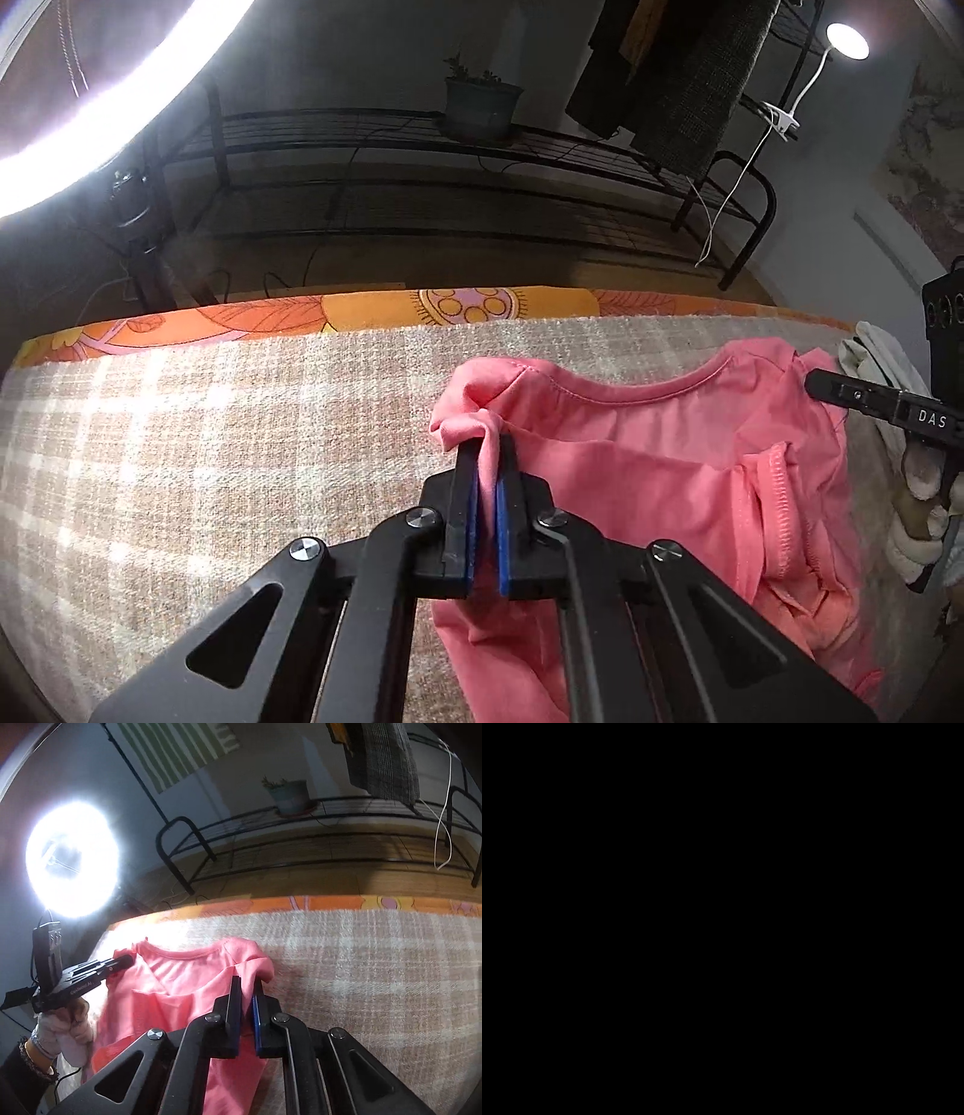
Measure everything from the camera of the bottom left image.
**Depth check: which is nearer the camera, point [317, 878] or point [328, 963]? Reply in plain English.**
Point [328, 963] is the nearer one.

**Please tell me the depth of point [159, 825] as seen from the camera. Use m. Reply in plain English.**
I'd estimate 1.147 metres.

**Can you tell me which is farther away, point [151, 969] or point [246, 815]? Reply in plain English.**
Farther: point [246, 815]

**How far is point [115, 941] from me, looking through this camera (m)? Reply in plain English.**
0.348 metres, roughly.

**What depth would a depth sensor at the camera report for point [299, 872] (m)? Reply in plain English.**
It's about 0.702 metres away.

**How distant is point [151, 969] from point [159, 825] (m)? Reply in plain English.**
Roughly 1.370 metres.

